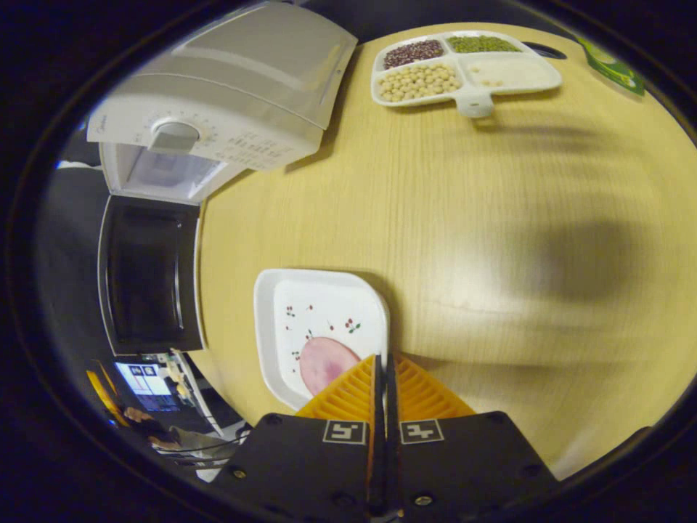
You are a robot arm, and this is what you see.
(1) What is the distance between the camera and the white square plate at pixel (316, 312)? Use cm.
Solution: 16.0cm
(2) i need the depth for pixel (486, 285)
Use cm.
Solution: 9.5cm
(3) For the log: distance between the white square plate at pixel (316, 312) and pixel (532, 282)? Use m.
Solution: 0.136m
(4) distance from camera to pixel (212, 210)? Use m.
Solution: 0.348m
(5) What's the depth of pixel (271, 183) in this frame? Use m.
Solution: 0.220m
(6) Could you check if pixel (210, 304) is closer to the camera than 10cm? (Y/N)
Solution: N
